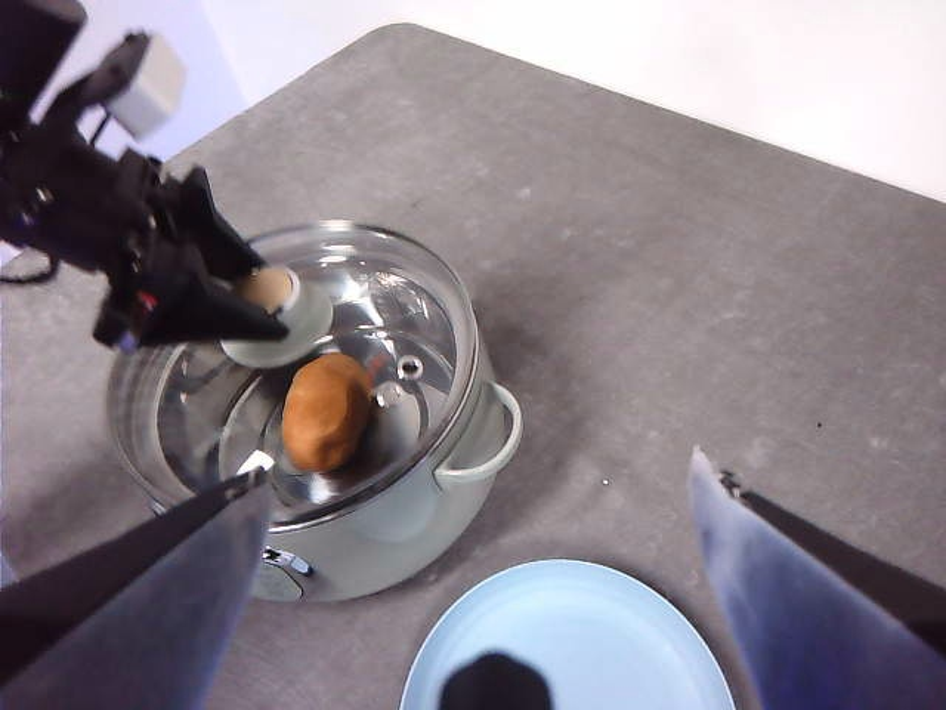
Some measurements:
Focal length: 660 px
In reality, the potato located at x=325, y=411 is sixty-one millimetres wide.
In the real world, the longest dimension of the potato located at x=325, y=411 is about eighty-seven millimetres.
